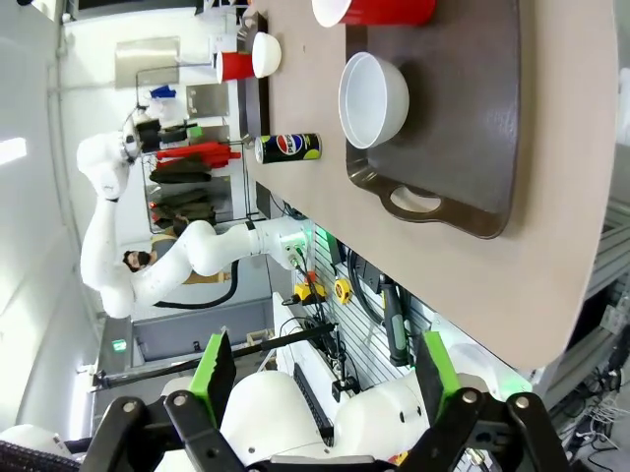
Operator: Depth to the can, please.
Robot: 61.8 cm
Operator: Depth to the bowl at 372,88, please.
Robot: 41.2 cm
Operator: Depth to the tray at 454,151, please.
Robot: 34.2 cm
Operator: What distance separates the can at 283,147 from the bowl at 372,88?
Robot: 24.4 cm
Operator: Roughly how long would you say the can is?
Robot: 12.1 cm
